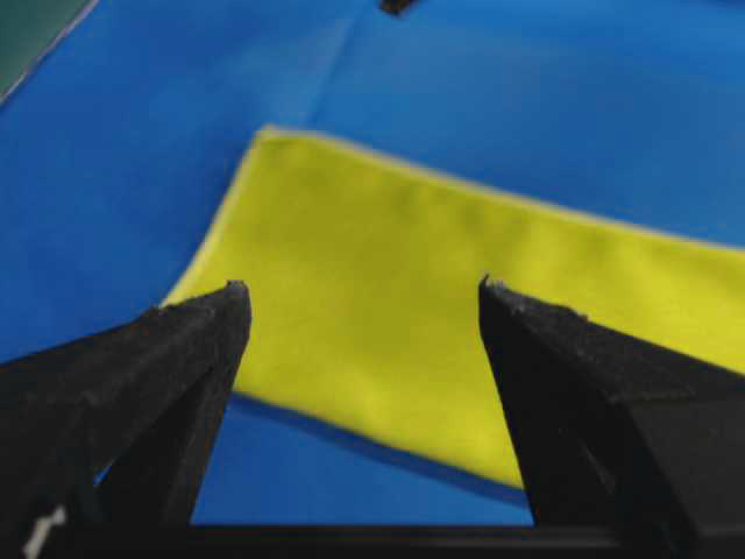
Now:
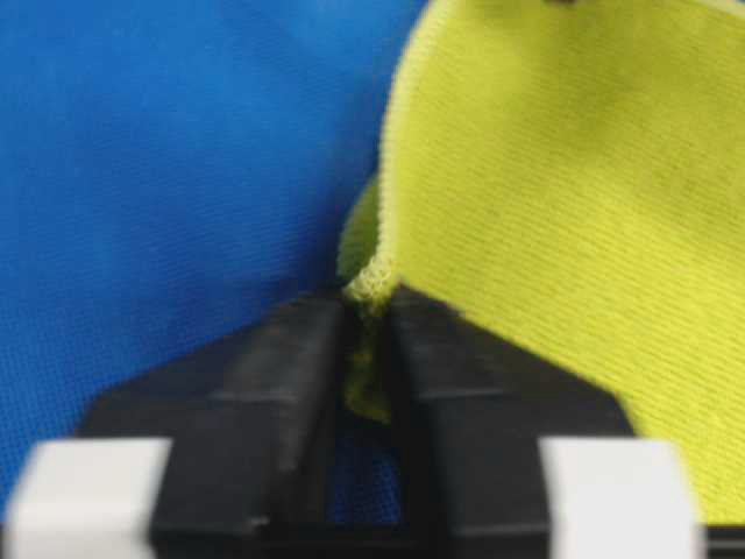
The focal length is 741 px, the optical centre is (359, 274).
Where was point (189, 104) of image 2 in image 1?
[88, 254]
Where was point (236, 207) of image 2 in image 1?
[115, 300]
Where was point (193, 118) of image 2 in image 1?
[91, 260]
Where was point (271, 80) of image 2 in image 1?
[131, 238]
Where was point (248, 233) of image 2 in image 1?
[121, 311]
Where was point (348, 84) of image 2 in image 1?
[171, 236]
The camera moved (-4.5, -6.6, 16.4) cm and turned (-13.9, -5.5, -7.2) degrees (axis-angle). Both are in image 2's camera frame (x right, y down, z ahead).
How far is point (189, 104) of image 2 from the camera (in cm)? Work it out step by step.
In image 1: (88, 254)
Lens distortion: small
Corrected for the turn = (88, 254) rotated by (13.9, 5.5, 7.2) degrees = (173, 43)
Parallax in y = 43 - 104 = -61 px
Pixels from centre = 43 - 274 = -231 px
Depth = (focal length * move down - pixels from centre * move ahead) / parallax = (741 * (-6.6) - (-231) * 16.4) / (-61) = (-4890.6 - (-3788.4)) / (-61) = -1102.2 / (-61) = 18.1 cm
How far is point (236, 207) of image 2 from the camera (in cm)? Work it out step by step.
In image 1: (115, 300)
Lens distortion: small
Corrected for the turn = (115, 300) rotated by (13.9, 5.5, 7.2) degrees = (197, 93)
Parallax in y = 93 - 207 = -114 px
Pixels from centre = 93 - 274 = -181 px
Depth = (focal length * move down - pixels from centre * move ahead) / parallax = (741 * (-6.6) - (-181) * 16.4) / (-114) = (-4890.6 - (-2968.4)) / (-114) = -1922.2 / (-114) = 16.9 cm
